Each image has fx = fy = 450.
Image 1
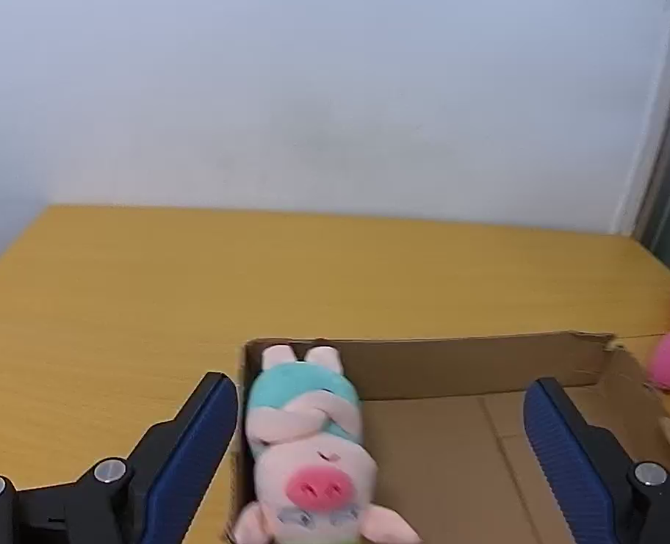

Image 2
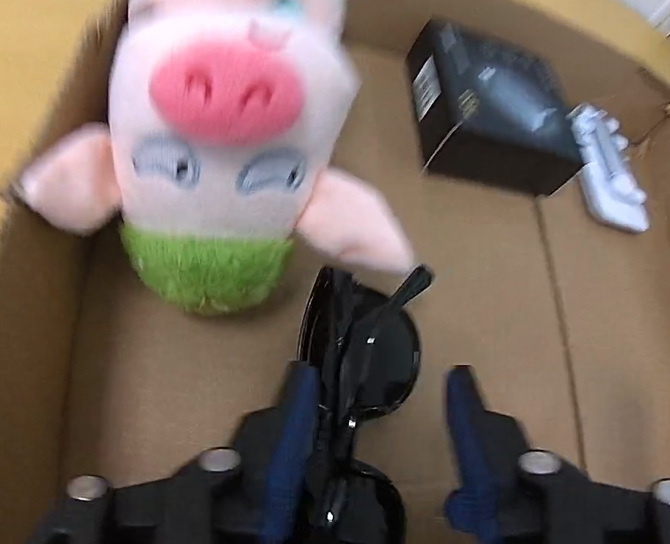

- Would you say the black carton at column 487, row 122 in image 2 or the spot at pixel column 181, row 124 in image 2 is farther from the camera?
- The black carton at column 487, row 122 in image 2
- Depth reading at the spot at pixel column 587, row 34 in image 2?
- Around 27.6 centimetres
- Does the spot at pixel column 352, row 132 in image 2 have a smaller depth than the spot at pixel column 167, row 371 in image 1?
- Yes
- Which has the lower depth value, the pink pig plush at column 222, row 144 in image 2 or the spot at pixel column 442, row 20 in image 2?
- The pink pig plush at column 222, row 144 in image 2
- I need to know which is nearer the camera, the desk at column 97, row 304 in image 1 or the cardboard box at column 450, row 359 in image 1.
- The cardboard box
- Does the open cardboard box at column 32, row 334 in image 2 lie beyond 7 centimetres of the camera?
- Yes
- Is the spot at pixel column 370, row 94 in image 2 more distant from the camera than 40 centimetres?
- No
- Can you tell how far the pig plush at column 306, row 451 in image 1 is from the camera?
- Around 30.5 centimetres
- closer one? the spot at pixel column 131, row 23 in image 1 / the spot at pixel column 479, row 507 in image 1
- The spot at pixel column 479, row 507 in image 1
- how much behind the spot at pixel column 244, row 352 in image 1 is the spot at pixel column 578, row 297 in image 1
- Around 29.0 centimetres
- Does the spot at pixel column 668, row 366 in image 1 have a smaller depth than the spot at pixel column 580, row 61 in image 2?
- No
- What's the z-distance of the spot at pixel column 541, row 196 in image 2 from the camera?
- Around 28.6 centimetres
